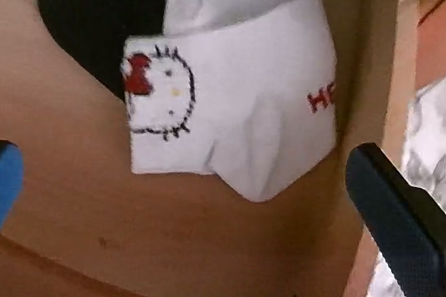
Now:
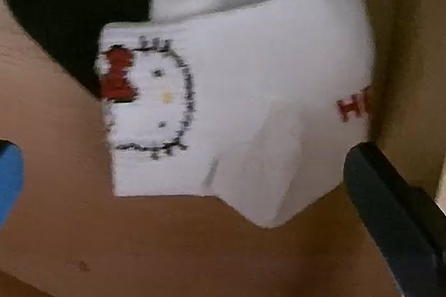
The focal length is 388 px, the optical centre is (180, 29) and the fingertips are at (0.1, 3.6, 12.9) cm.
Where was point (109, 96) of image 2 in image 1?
[130, 91]
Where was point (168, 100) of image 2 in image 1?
[176, 93]
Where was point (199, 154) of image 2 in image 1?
[200, 137]
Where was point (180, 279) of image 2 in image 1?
[185, 250]
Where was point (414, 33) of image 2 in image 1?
[367, 42]
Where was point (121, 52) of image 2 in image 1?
[141, 58]
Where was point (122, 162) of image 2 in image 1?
[139, 143]
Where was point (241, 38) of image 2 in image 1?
[232, 46]
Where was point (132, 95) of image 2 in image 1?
[148, 90]
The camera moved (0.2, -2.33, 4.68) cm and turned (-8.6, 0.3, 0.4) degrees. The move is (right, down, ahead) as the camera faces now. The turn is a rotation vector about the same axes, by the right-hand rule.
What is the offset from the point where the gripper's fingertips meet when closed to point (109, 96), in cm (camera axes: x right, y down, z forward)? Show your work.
In image 1: (130, 91)
Lens distortion: small
With the camera's turn undone = (130, 91) rotated by (8.6, -0.3, -0.4) degrees = (129, 33)
Shift in y = 33 − 96 = -63 px
Pixels from centre = 33 − 29 = 4 px
Depth = (focal length × move down − pixels from centre × move ahead) / shift = (388 × (-2.33) − 4 × 4.68) / (-63) = (-904.04 − 18.72) / (-63) = -922.76 / (-63) = 14.6 cm
Right of the camera = (x − centre x) × depth / focal length = (109 − 180) × 14.6 / 388 = -2.7 cm
Down from the camera = (y − centre y) × depth / focal length = (96 − 29) × 14.6 / 388 = 2.5 cm
From the fingertips = (right, down, depth) − fingertips = (-2.7, 2.5, 14.6) − (0.1, 3.6, 12.9) = (-2.8, -1.1, 1.7) cm
Between the fingers? no
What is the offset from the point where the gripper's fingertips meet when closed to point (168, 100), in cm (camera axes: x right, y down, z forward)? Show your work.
In image 1: (176, 93)
Lens distortion: small
With the camera's turn undone = (176, 93) rotated by (8.6, -0.3, -0.4) degrees = (174, 34)
Shift in y = 34 − 100 = -66 px
Pixels from centre = 34 − 29 = 5 px
Depth = (focal length × move down − pixels from centre × move ahead) / shift = (388 × (-2.33) − 5 × 4.68) / (-66) = (-904.04 − 23.4) / (-66) = -927.44 / (-66) = 14.1 cm
Right of the camera = (x − centre x) × depth / focal length = (168 − 180) × 14.1 / 388 = -0.4 cm
Down from the camera = (y − centre y) × depth / focal length = (100 − 29) × 14.1 / 388 = 2.6 cm
From the fingertips = (right, down, depth) − fingertips = (-0.4, 2.6, 14.1) − (0.1, 3.6, 12.9) = (-0.5, -1.0, 1.2) cm
Between the fingers? maybe
